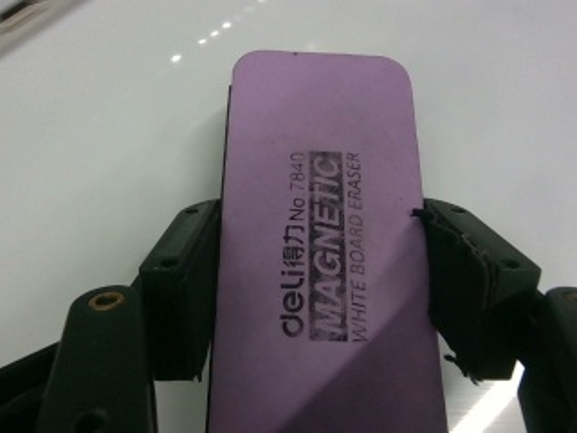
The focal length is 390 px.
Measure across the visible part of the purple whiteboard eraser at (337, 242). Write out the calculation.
Physical span ≈ 4.4 cm
Edges: (222, 242), (422, 242)
Span in pixels = 422 − 222 = 200 px
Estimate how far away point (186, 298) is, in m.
0.068
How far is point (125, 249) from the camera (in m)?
0.128
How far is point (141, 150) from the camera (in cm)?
13.9
